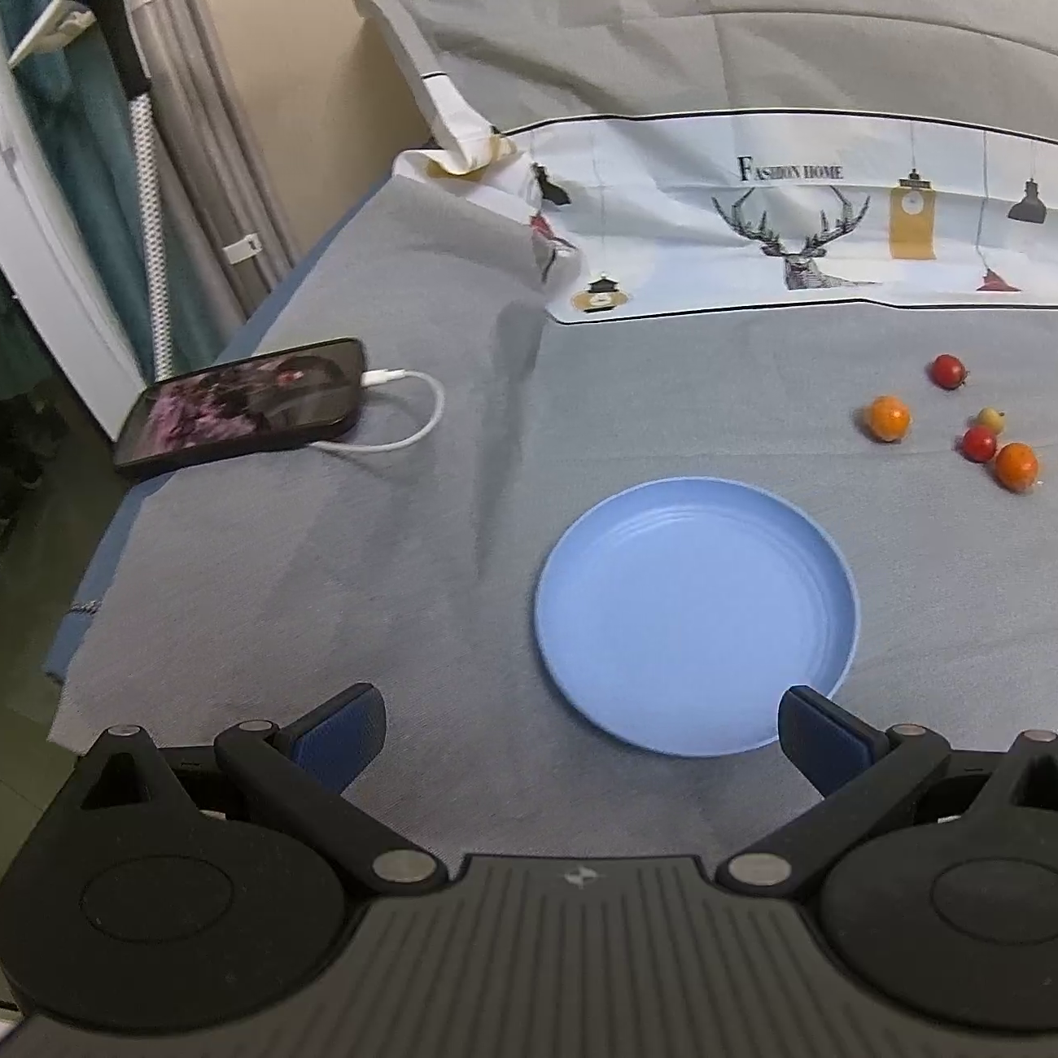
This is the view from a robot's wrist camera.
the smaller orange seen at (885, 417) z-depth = 17.2 inches
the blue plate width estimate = 7.7 inches
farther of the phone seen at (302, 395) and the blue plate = the blue plate
